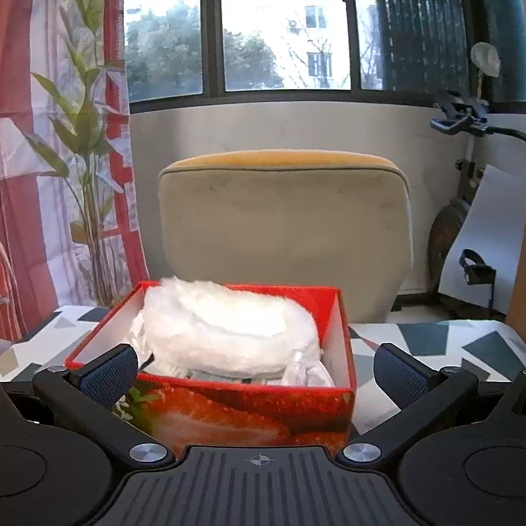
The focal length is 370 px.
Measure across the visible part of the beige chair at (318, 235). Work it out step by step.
Real span ≈ 45.5 cm
Endpoints: (162, 232), (411, 237)
Apparent span = √((411 - 162)² + (237 - 232)²) = 249 px
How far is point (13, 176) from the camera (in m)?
0.602
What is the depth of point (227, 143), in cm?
175.2
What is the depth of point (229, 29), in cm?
166.9
